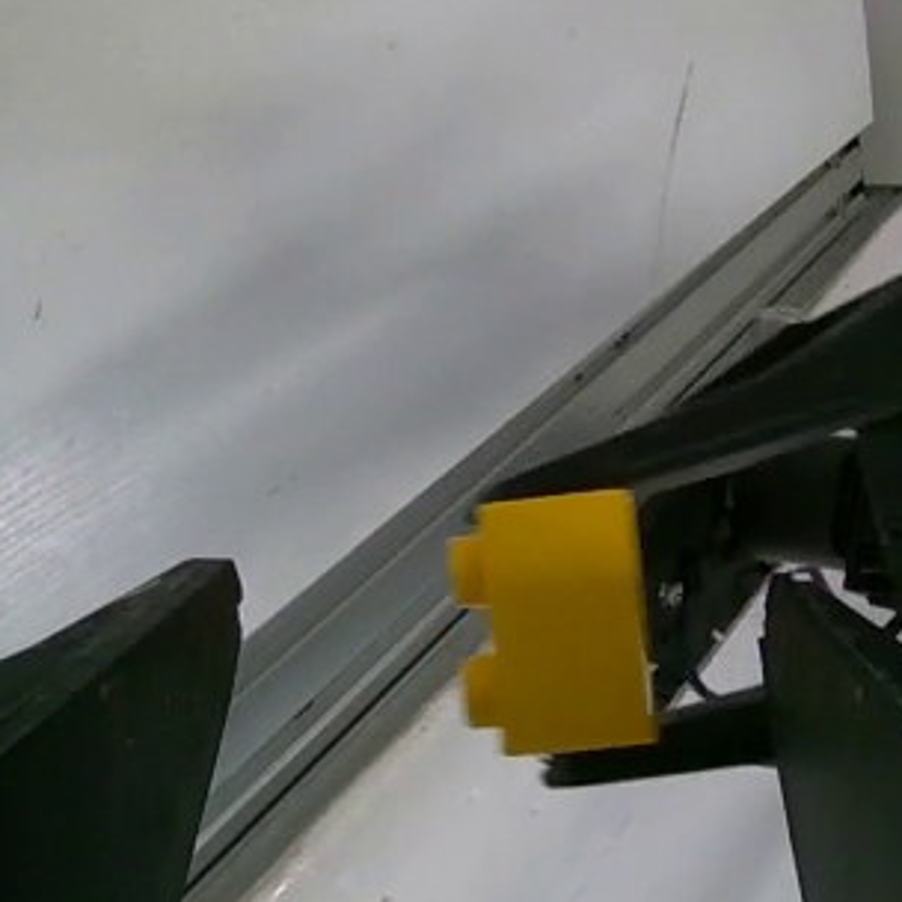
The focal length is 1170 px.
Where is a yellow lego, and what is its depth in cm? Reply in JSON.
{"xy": [550, 565], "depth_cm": 14.6}
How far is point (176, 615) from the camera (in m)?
0.13
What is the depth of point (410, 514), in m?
0.39
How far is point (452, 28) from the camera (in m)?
0.38
